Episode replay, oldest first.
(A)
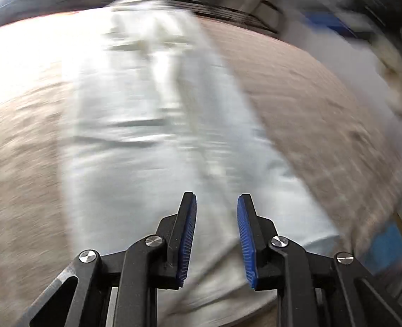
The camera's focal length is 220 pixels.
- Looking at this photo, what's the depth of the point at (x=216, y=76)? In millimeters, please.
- Depth: 329 mm.
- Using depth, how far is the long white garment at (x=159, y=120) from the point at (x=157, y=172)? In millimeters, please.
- I'd say 66 mm.
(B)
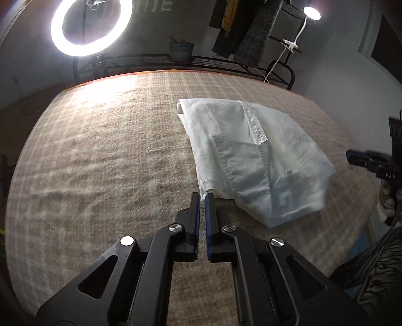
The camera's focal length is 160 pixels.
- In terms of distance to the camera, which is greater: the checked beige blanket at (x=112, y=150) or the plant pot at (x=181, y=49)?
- The plant pot lies farther out.
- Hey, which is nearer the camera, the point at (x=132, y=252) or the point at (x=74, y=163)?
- It looks like the point at (x=132, y=252) is nearer.
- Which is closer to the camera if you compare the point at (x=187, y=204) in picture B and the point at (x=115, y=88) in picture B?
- The point at (x=187, y=204) in picture B is nearer.
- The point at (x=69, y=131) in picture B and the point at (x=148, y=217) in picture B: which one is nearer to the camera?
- The point at (x=148, y=217) in picture B is nearer the lens.
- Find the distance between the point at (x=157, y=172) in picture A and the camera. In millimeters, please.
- Depth: 204 mm.
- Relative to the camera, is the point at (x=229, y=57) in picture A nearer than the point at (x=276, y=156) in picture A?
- No
